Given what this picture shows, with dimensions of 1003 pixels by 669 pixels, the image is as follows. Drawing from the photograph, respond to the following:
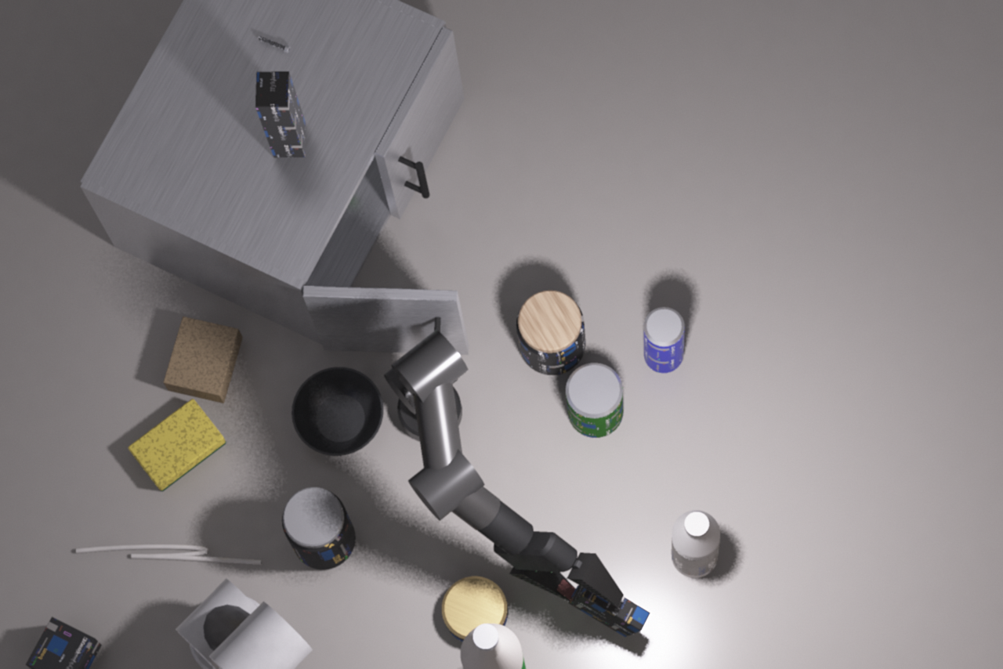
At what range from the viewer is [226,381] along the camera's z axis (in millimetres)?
3722

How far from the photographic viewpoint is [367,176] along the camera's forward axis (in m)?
3.813

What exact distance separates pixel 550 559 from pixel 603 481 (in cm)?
26.7

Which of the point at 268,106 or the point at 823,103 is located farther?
the point at 823,103

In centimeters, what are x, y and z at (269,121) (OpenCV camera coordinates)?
(-28.8, -26.4, 345.9)

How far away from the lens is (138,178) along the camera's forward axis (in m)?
3.582

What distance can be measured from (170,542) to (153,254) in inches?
15.24

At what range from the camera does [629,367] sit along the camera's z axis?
3.728 metres

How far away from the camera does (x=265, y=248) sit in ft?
11.633

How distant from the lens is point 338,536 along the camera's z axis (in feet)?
11.676

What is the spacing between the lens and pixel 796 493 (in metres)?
3.666

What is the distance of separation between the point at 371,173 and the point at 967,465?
0.895m

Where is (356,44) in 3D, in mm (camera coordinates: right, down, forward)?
(-188, -377, 3621)

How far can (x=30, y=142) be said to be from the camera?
3.866 meters

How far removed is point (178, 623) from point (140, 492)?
0.186 m

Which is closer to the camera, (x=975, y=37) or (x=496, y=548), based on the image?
(x=496, y=548)

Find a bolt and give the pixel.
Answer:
[275, 44]
